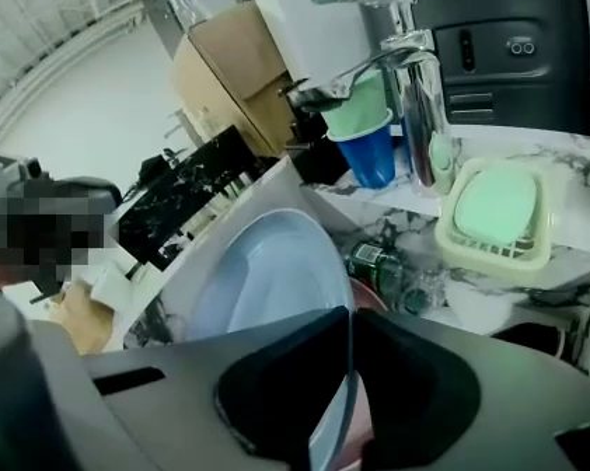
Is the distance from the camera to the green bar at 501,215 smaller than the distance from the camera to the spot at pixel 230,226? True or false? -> true
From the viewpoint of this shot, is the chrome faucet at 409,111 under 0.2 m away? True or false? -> true
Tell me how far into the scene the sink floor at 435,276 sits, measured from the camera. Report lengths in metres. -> approximately 0.231 m
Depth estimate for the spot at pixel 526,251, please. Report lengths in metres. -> approximately 0.086 m
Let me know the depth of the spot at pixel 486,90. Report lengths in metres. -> approximately 0.260 m
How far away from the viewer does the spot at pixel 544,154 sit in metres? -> approximately 0.093 m
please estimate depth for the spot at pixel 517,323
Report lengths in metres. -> approximately 0.148 m
